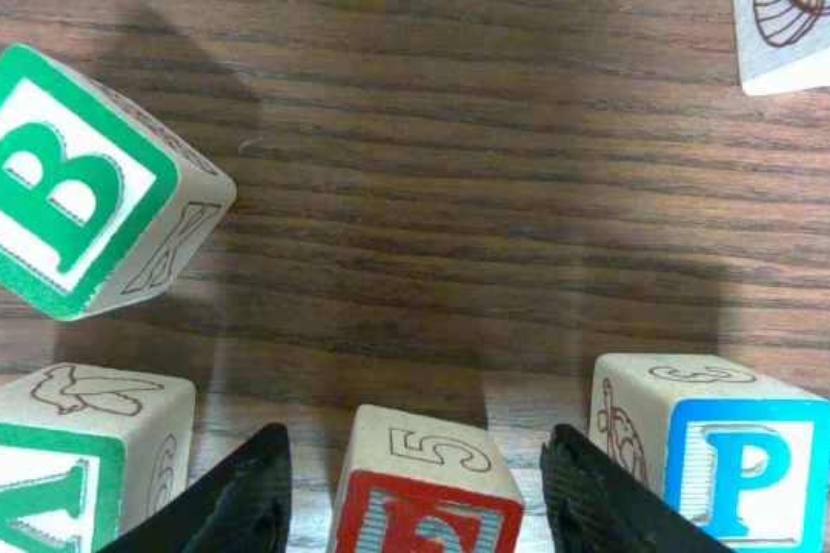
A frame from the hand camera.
Prompt: Where is the block at (74, 198) relative to my fingertips, in my own frame? Reply in plain English.
Response: Travel 0.049 metres left, 0.051 metres up and 0.001 metres back.

Prompt: Estimate the left/right move needed to align the gripper with the wooden cube at (429, 498). Reply in plain English.
Response: I'd say 0.004 metres right.

